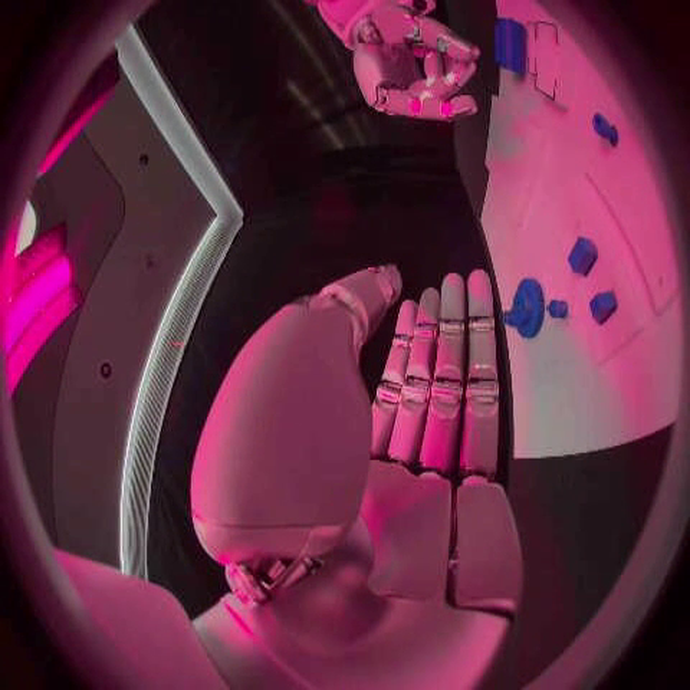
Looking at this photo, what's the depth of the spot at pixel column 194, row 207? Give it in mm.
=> Approx. 1199 millimetres.
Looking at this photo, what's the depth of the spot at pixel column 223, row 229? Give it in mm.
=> Approx. 1450 millimetres.
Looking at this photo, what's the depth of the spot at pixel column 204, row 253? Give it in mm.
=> Approx. 1342 millimetres.
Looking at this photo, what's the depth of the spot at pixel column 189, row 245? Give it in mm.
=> Approx. 1228 millimetres.
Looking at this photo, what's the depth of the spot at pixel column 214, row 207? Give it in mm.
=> Approx. 1348 millimetres.
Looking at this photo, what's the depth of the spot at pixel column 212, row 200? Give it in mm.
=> Approx. 1314 millimetres.
